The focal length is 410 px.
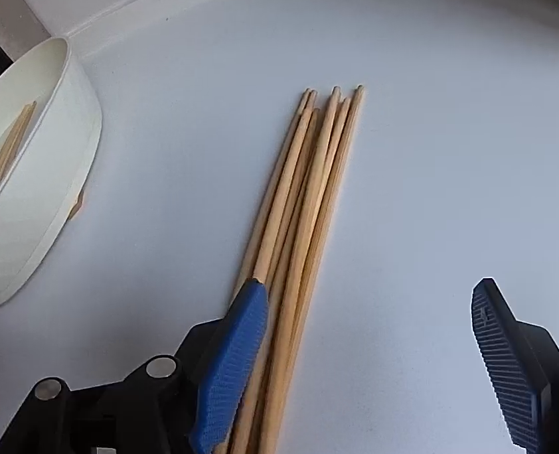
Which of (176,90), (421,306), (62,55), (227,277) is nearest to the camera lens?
(421,306)

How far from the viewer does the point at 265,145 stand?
0.263 meters

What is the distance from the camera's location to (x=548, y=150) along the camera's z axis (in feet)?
0.598

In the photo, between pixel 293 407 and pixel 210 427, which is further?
pixel 293 407

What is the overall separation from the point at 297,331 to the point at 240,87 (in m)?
0.196

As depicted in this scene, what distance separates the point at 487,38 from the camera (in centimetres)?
23.4

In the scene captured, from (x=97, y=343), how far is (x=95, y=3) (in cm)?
41.4

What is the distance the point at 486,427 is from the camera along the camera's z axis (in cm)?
14.1

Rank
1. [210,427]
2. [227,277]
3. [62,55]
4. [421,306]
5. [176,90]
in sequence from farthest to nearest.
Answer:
[62,55]
[176,90]
[227,277]
[421,306]
[210,427]

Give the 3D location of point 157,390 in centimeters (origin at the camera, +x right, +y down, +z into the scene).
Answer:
(-2.6, 3.4, 7.8)

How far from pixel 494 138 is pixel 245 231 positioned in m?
0.152

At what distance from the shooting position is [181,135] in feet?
0.995

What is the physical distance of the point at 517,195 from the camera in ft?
0.590

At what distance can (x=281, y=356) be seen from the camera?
0.185m

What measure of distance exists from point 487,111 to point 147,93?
294mm

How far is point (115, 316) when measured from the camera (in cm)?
24.8

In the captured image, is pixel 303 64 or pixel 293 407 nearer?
pixel 293 407

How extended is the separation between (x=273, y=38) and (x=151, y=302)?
232mm

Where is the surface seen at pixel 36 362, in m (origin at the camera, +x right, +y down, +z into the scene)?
(-0.192, 0.104, 0.262)

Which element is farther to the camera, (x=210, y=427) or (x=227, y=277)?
(x=227, y=277)

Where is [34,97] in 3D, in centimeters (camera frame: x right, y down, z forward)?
(-31.3, -14.7, 42.2)

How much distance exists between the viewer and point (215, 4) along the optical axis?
399 millimetres

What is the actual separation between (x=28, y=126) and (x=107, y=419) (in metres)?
0.436
